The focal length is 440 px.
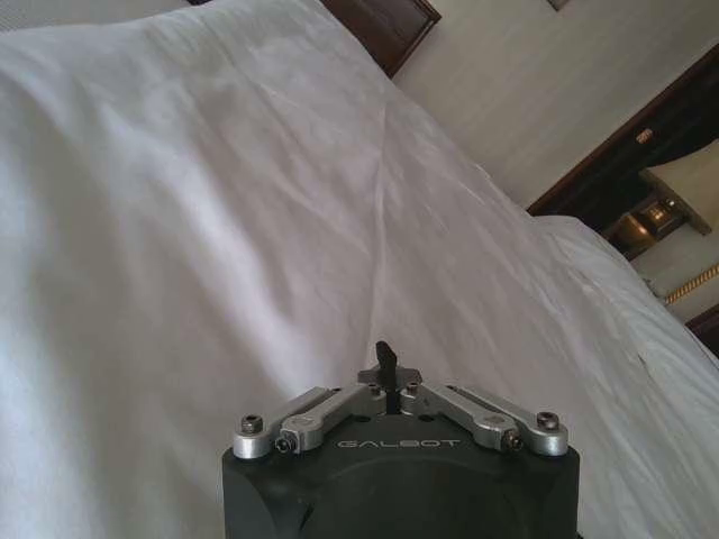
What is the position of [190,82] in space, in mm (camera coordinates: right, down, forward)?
(-145, -164, 372)

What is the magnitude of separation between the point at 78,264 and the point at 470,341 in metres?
0.32

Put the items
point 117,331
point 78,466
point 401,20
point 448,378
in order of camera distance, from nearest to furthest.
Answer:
point 78,466, point 117,331, point 448,378, point 401,20

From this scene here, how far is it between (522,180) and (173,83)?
3.44 m

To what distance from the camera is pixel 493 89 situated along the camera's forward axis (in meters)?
3.08

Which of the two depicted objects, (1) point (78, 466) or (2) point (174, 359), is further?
(2) point (174, 359)

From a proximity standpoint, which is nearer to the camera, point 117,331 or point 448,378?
point 117,331

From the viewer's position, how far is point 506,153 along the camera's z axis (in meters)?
3.32

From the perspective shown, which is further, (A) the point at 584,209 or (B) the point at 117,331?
(A) the point at 584,209

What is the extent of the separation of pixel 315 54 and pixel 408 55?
203.2 cm

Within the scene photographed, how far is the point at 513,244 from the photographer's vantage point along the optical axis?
0.83 m

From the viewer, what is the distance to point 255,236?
283mm

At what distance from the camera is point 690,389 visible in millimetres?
926

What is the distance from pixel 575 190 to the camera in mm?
3341

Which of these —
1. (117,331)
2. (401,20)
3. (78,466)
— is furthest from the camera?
(401,20)

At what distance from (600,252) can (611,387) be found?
878 mm

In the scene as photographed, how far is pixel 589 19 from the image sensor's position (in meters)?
2.83

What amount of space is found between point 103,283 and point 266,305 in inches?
3.36

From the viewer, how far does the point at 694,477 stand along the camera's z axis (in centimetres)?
64.9

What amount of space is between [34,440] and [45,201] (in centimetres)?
11.2

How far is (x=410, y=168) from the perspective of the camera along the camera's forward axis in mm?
668

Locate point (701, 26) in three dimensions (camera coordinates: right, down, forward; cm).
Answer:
(218.0, -161.0, 283.4)

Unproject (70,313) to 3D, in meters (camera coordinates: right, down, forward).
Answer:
(-0.113, 0.014, 0.170)
